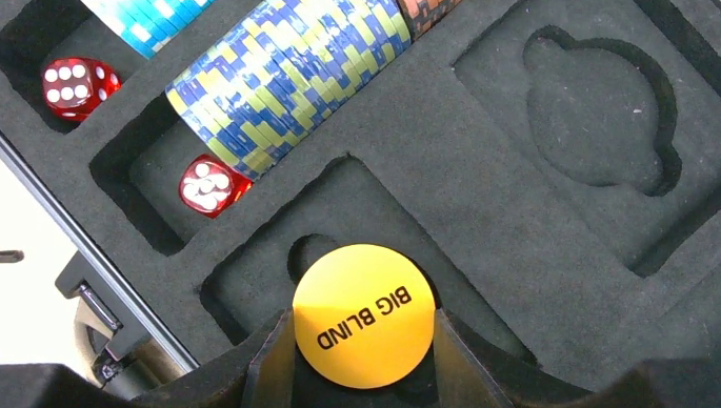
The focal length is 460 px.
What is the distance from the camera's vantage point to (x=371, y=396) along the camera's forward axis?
15.5 cm

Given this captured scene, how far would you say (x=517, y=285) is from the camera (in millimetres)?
140

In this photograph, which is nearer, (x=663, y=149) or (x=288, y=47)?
(x=288, y=47)

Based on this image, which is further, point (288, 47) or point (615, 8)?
point (615, 8)

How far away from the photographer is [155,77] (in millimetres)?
145

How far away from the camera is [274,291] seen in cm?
15.5

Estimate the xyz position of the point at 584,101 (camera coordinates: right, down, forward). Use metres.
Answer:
(0.081, -0.037, 0.162)

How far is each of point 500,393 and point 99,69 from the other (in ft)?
0.52

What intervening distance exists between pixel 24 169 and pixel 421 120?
0.416ft

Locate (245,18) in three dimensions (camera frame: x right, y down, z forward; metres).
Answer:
(-0.033, -0.054, 0.133)

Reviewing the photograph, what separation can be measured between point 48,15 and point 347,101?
10.7 centimetres

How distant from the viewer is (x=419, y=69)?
0.14 metres

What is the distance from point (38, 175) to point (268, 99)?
0.268ft

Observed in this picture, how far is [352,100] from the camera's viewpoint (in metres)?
0.14

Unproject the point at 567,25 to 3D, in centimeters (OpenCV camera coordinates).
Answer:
(7.1, -6.1, 15.3)

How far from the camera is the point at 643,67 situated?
15.9 centimetres

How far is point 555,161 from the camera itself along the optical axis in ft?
0.53

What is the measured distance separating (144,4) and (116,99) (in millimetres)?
31

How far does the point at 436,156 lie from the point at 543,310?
0.06m

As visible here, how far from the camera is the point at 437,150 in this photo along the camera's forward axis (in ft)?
0.46
